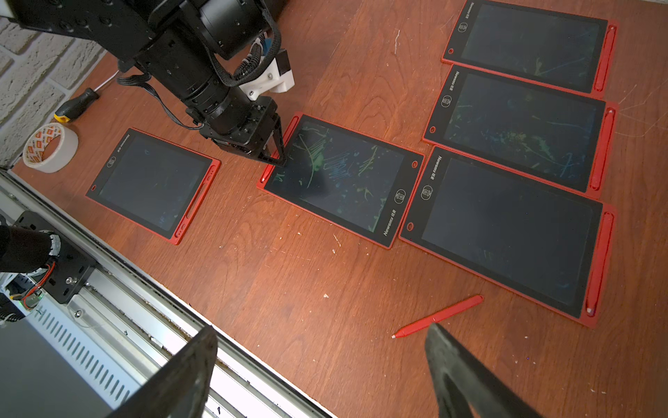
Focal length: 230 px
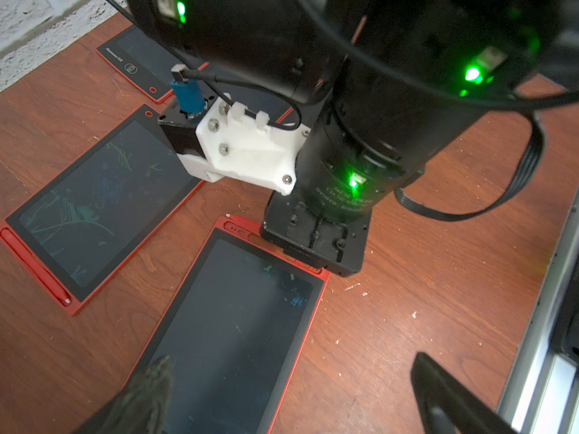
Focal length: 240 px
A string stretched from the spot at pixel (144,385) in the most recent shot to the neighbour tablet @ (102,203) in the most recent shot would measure 28.2 cm.
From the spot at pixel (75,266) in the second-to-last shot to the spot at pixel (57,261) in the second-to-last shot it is 3.5 cm.
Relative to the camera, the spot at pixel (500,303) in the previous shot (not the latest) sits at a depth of 27.9 cm.
